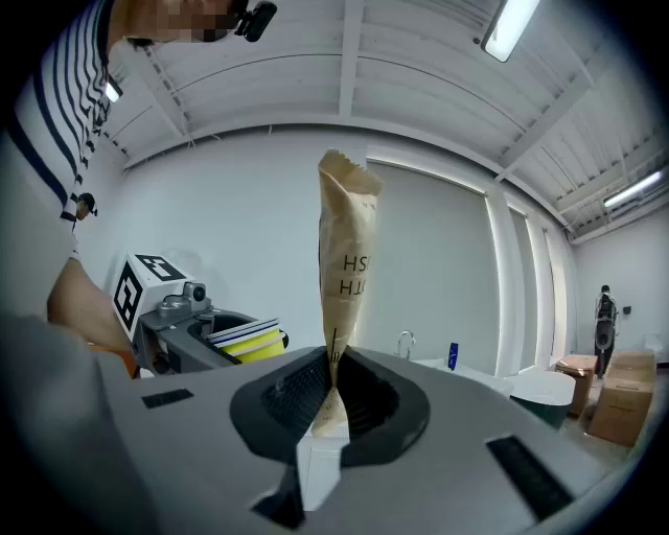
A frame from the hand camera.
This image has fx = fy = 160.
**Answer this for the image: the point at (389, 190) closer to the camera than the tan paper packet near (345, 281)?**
no

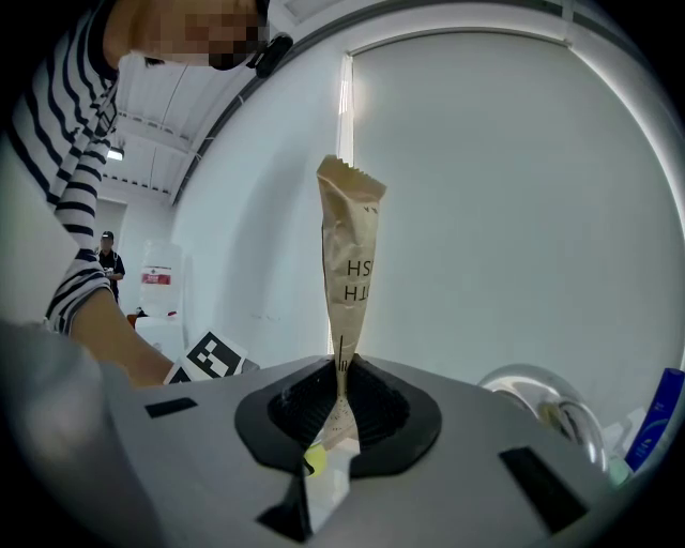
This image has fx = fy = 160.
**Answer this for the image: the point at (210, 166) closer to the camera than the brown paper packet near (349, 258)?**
no

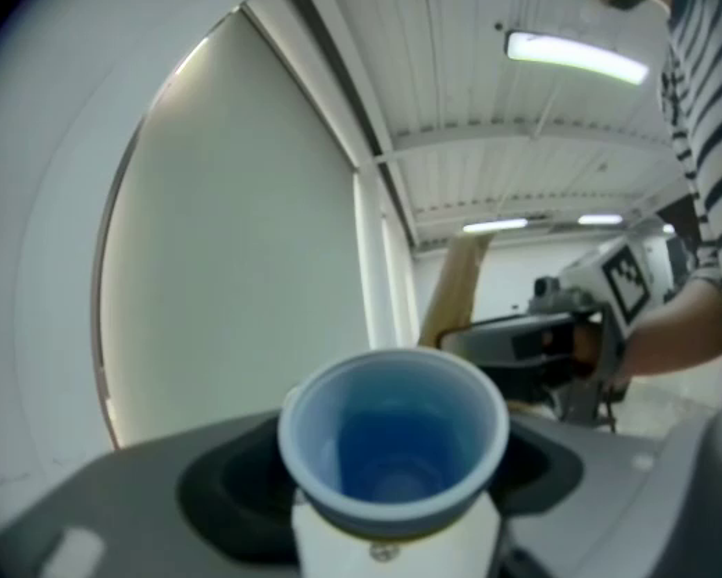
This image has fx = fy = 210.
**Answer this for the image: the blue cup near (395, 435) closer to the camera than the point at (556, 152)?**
yes

